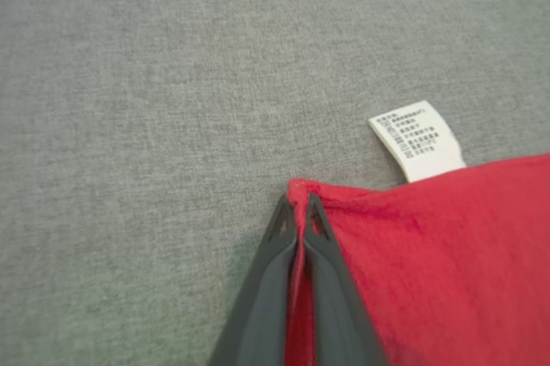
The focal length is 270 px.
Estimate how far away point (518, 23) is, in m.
0.13
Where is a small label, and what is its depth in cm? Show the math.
Location: (413, 131)
Opposite edges: (405, 106), (428, 177)
Span in the image = sqrt((428 - 405)**2 + (177 - 106)**2) = 75 px
Physical span ~ 2.9 cm
Distance from the camera = focal length * physical span / span in the image = 270 * 2.9 / 75 = 10.4 cm
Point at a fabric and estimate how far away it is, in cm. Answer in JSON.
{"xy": [142, 112], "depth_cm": 9.2}
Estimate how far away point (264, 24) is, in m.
0.11
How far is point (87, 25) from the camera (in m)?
0.10
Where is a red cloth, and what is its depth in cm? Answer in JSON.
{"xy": [490, 250], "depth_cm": 8.9}
